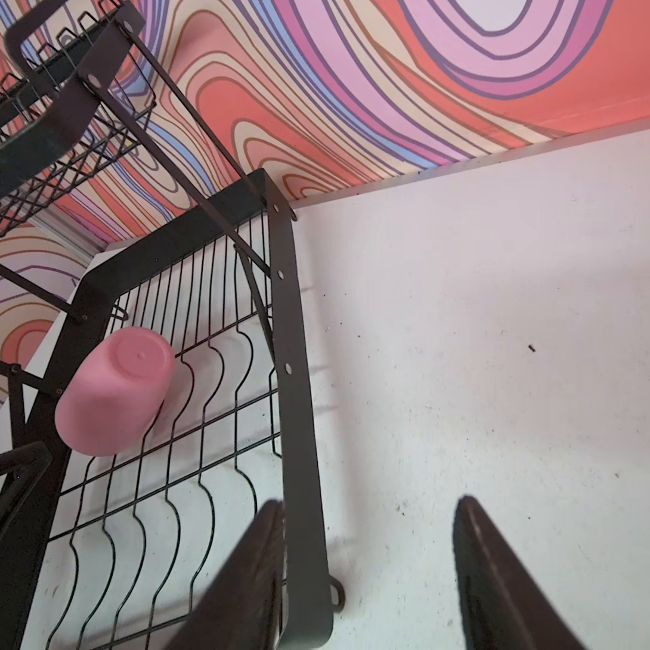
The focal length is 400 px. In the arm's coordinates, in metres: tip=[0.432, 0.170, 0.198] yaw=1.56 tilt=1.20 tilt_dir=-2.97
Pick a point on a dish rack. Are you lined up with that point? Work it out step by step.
Dish rack: pixel (100, 544)
Spot straight below the gripper: (498, 588)
Offset right in the image ≈ -0.317 m
Offset up in the image ≈ 0.042 m
Image right, in the arm's axes = (cos(yaw), sin(yaw)) = (cos(1.56), sin(1.56)) = (0.011, 1.000)
Image up, in the arm's axes = (-sin(yaw), cos(yaw)) = (-1.000, 0.011)
Move = offset right × image right + offset up × image up = -0.317 × (0.011, 1.000) + 0.042 × (-1.000, 0.011) = (-0.045, -0.317) m
New position = tip + move = (0.432, 0.170) + (-0.045, -0.317) = (0.387, -0.147) m
Distance to move = √((-0.045)² + (-0.317)²) = 0.320 m
Lined up (within 0.02 m)? 0.320 ≥ 0.02, so no
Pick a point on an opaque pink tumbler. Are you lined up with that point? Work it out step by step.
Opaque pink tumbler: pixel (112, 398)
Spot straight below the gripper: (498, 588)
Offset right in the image ≈ -0.279 m
Offset up in the image ≈ 0.133 m
Image right, in the arm's axes = (cos(yaw), sin(yaw)) = (cos(1.56), sin(1.56)) = (0.011, 1.000)
Image up, in the arm's axes = (-sin(yaw), cos(yaw)) = (-1.000, 0.011)
Move = offset right × image right + offset up × image up = -0.279 × (0.011, 1.000) + 0.133 × (-1.000, 0.011) = (-0.136, -0.278) m
New position = tip + move = (0.432, 0.170) + (-0.136, -0.278) = (0.296, -0.108) m
Distance to move = √((-0.136)² + (-0.278)²) = 0.309 m
Lined up (within 0.02 m)? 0.309 ≥ 0.02, so no
